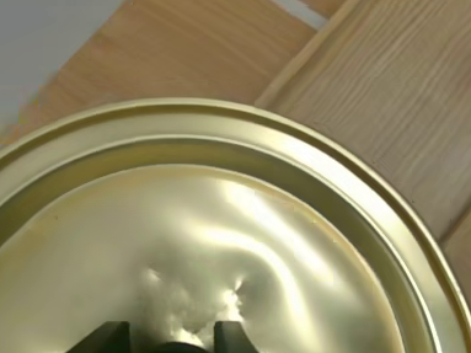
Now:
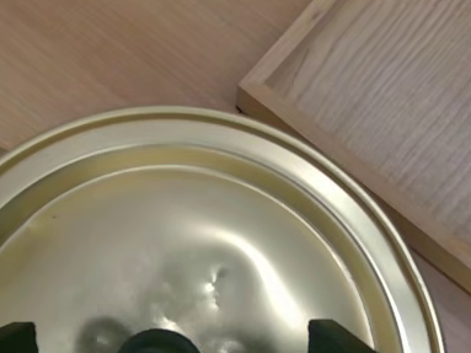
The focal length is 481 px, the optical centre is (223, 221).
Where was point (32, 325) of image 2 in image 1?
on the gripper
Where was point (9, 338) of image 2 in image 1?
on the gripper
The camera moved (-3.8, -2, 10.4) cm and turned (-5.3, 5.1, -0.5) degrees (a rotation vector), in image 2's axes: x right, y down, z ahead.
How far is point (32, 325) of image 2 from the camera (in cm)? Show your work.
In image 1: it moves with the camera, so can't triangulate
Depth by eye: about 11.4 cm
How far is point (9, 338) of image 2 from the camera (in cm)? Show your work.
In image 1: it moves with the camera, so can't triangulate
Depth by eye: about 10.3 cm
